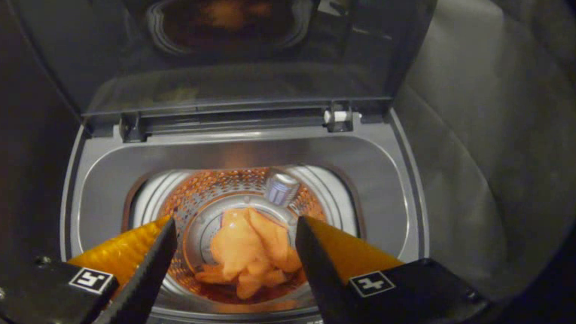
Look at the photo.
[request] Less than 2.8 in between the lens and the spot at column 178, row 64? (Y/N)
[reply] N.
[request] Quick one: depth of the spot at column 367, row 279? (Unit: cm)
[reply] About 7.9 cm.
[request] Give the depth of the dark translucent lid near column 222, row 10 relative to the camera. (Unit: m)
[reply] About 0.134 m.
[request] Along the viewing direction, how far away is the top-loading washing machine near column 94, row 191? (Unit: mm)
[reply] About 204 mm.
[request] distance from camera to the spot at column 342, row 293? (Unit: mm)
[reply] About 79 mm.
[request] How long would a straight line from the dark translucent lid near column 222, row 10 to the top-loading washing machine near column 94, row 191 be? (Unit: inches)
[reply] About 9.8 in.
